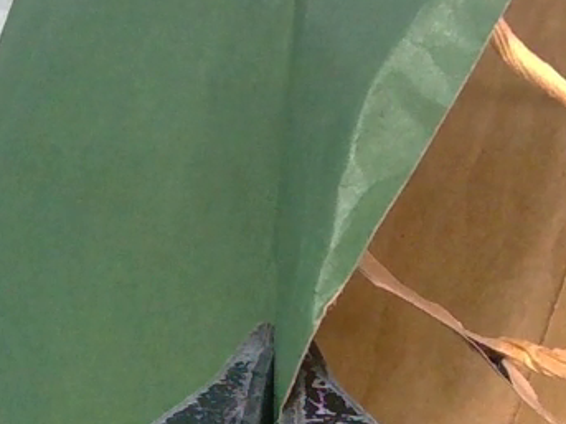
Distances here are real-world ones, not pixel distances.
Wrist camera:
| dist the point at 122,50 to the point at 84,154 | 3.1cm |
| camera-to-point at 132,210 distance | 19.0cm |
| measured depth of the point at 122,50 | 20.3cm |
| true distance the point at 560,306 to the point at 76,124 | 14.6cm |
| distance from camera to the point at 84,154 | 20.2cm |
